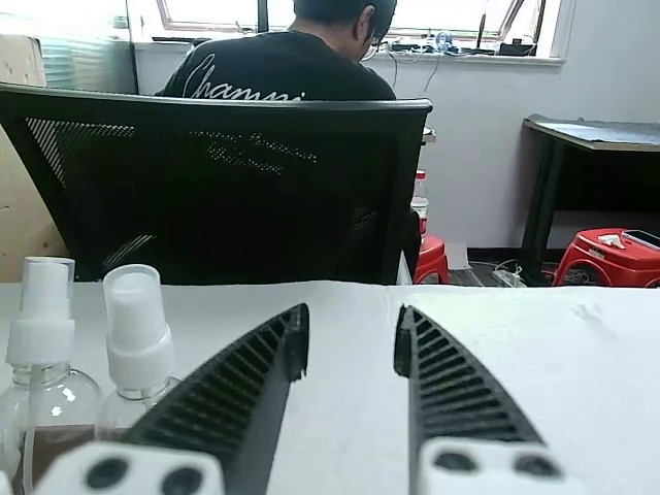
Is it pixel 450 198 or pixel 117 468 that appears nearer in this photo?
pixel 117 468

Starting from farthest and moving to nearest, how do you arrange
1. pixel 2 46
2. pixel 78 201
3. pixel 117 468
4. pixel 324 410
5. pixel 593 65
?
pixel 593 65, pixel 2 46, pixel 78 201, pixel 324 410, pixel 117 468

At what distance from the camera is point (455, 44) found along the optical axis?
6.820 feet

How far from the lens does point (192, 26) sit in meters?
2.092

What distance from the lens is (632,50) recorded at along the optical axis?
198.8 centimetres

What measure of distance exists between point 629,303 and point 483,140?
5.665 feet

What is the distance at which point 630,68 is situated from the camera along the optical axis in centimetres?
201.7

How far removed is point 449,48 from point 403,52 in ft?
0.684

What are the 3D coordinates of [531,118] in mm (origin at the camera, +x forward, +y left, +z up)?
(2028, -835, 562)

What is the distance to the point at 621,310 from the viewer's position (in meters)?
0.461

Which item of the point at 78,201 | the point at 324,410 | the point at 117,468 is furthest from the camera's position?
the point at 78,201

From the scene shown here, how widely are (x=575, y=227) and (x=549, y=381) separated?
76.40 inches

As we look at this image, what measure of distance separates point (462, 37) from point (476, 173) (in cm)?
60.1

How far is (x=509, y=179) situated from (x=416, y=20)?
0.829 m

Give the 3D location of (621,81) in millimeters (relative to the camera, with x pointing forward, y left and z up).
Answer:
(2035, -1231, 722)

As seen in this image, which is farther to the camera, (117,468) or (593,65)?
(593,65)

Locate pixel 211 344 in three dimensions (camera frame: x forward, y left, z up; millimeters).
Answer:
(386, 105, -81)

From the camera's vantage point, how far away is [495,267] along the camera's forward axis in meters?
2.142

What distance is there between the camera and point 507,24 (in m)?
2.057

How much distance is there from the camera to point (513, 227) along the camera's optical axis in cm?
223.0

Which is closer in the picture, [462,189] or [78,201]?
[78,201]

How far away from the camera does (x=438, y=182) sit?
2148 millimetres

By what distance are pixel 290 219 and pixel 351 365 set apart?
0.916 feet
